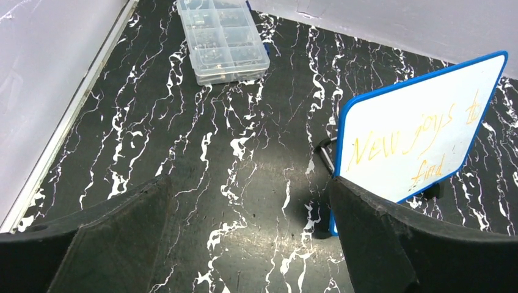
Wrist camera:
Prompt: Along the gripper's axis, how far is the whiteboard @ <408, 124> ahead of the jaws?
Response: roughly 15.3 cm

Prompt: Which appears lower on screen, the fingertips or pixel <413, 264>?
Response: pixel <413, 264>

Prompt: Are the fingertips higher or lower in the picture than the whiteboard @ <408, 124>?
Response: lower

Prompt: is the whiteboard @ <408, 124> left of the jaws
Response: no

